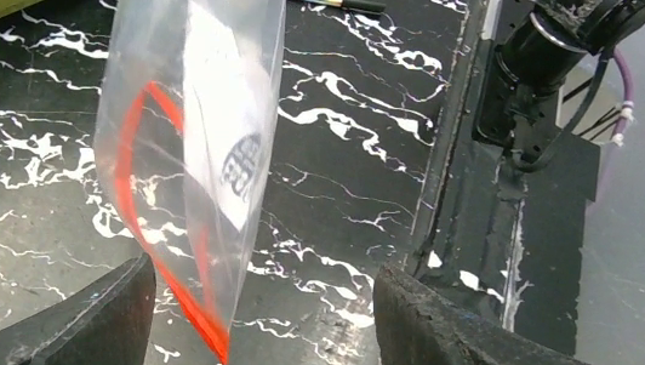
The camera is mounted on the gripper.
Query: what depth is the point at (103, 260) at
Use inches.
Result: 13.0 inches
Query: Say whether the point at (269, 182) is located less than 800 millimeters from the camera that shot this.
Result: yes
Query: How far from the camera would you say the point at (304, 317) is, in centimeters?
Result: 34.8 centimeters
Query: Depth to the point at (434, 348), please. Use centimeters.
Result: 9.4 centimeters
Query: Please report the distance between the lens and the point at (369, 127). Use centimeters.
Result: 44.3 centimeters
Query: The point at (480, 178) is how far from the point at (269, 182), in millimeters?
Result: 178 millimeters
